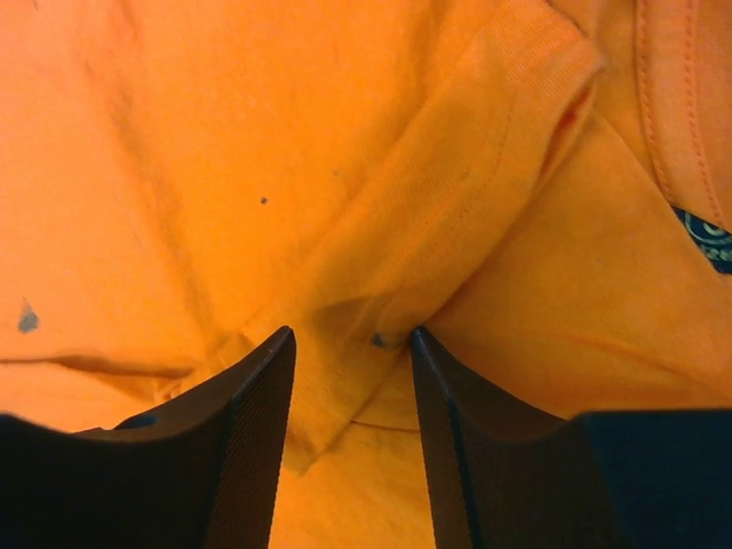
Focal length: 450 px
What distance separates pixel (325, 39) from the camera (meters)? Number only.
0.140
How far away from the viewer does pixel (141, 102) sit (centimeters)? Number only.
17.3
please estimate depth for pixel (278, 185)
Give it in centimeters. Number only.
15.9
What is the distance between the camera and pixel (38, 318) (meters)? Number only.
0.233
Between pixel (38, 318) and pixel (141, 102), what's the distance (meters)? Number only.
0.137
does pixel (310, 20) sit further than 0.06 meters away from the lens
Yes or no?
yes
